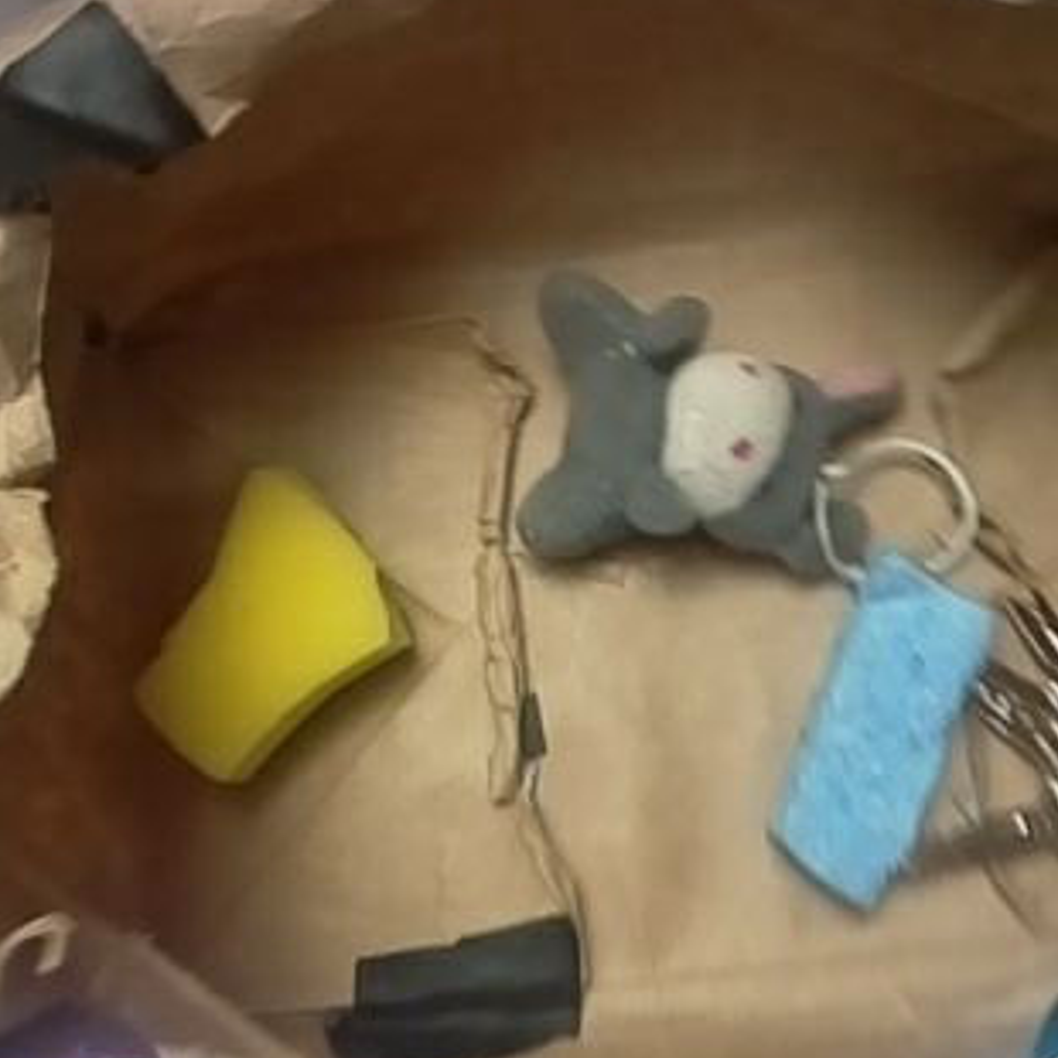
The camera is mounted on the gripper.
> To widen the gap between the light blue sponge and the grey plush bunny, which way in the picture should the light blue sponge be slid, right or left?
right
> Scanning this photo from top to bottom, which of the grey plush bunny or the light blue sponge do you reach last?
the light blue sponge
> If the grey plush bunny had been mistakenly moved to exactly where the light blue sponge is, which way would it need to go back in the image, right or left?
left
